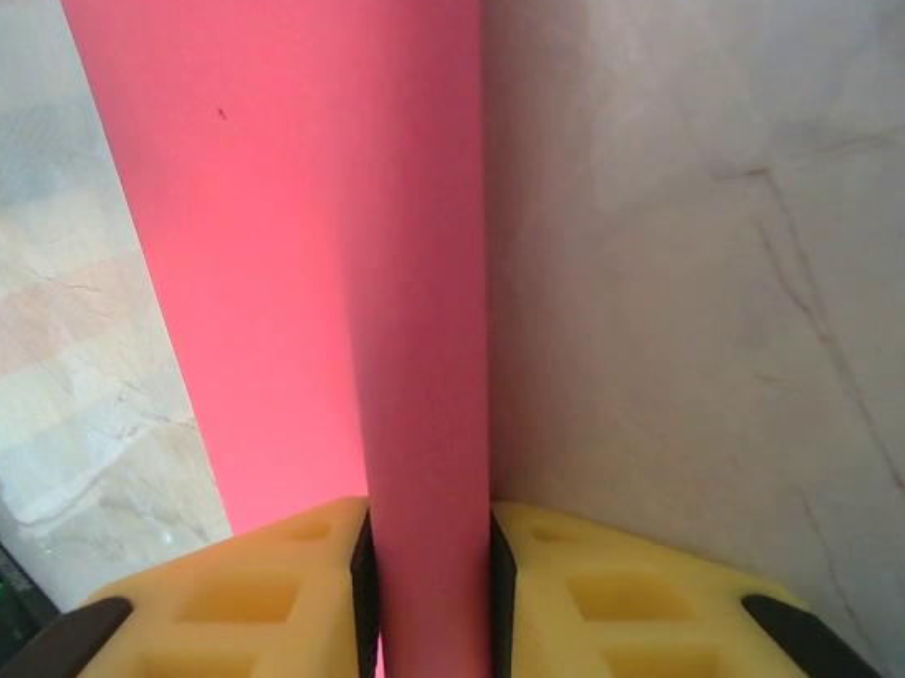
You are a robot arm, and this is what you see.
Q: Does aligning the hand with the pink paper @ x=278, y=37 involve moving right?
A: Nope
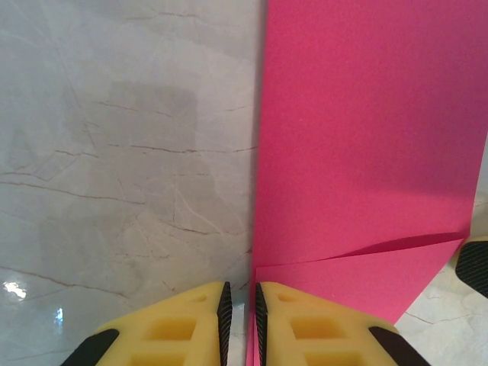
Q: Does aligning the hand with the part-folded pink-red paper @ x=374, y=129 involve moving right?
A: Yep
